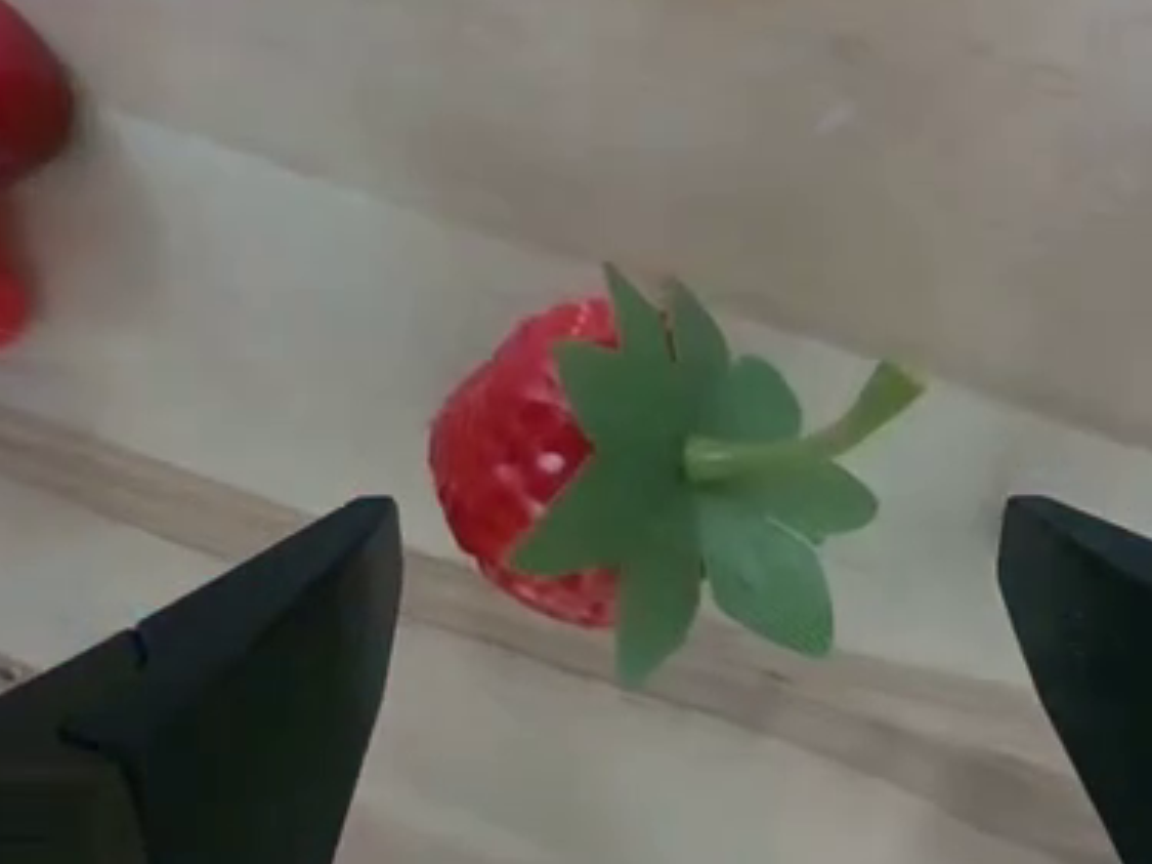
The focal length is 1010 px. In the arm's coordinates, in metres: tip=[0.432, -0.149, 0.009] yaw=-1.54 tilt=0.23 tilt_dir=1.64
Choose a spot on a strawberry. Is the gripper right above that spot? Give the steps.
Strawberry: pixel (582, 478)
Going straight down, the gripper lands at: (734, 537)
Error right in the image ≈ -0.010 m
Error up in the image ≈ 0.017 m
Image right, in the arm's axes = (cos(yaw), sin(yaw)) = (cos(-1.54), sin(-1.54)) = (0.031, -1.000)
Image up, in the arm's axes = (-sin(yaw), cos(yaw)) = (1.000, 0.031)
Move = error right * image right + error up * image up = -0.010 * (0.031, -1.000) + 0.017 * (1.000, 0.031) = (0.017, 0.011) m
Goal = tip + move = (0.432, -0.149) + (0.017, 0.011) = (0.449, -0.138) m
Length of the move = sqrt(0.017^2 + 0.011^2) = 0.02025 m
Lined up (within 0.02 m)? 0.02025 >= 0.02, so no
